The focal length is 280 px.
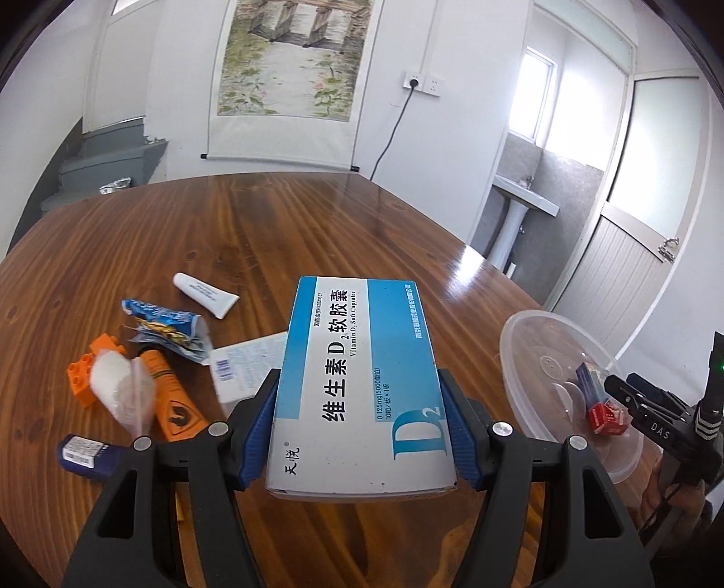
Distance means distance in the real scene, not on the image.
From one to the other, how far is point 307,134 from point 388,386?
1262 millimetres

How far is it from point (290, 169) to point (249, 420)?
4.267 feet

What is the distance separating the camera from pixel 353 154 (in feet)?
3.672

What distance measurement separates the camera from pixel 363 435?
0.284ft

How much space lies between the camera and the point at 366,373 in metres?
0.105

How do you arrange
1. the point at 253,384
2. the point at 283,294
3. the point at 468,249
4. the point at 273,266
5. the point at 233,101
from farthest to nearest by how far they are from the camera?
the point at 233,101
the point at 468,249
the point at 273,266
the point at 283,294
the point at 253,384

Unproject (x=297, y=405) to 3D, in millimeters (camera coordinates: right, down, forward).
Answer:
(-21, 37, 93)

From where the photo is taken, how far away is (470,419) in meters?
0.079

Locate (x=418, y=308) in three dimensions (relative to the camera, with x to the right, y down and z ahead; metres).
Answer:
(0.030, 0.003, 0.137)

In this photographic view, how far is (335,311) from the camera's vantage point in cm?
13.1

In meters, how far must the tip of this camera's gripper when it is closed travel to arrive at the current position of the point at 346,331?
0.024

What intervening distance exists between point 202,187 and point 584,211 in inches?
78.23

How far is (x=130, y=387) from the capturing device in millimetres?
114

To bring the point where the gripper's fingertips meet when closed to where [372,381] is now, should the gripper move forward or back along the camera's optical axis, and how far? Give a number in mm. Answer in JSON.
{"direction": "back", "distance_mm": 28}

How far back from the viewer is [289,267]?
0.322 m

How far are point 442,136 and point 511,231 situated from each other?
1285mm

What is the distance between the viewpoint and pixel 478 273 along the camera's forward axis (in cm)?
40.4

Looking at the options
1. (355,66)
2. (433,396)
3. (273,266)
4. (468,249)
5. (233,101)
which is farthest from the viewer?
(233,101)

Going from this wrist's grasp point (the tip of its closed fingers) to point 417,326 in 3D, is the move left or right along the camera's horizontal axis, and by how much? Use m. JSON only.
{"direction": "right", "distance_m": 0.028}

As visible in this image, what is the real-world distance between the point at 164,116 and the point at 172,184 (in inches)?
39.36

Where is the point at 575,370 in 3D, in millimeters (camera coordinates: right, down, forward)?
(272, 85, 262)

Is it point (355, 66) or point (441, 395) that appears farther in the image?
point (355, 66)

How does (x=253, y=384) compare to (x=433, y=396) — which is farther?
(x=253, y=384)

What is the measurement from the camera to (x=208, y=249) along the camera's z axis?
324 mm

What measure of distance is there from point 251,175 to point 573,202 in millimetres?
1934

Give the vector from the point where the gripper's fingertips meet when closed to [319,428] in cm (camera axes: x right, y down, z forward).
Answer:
(-1.3, 0.8, -4.3)

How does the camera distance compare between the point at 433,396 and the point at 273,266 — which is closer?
the point at 433,396
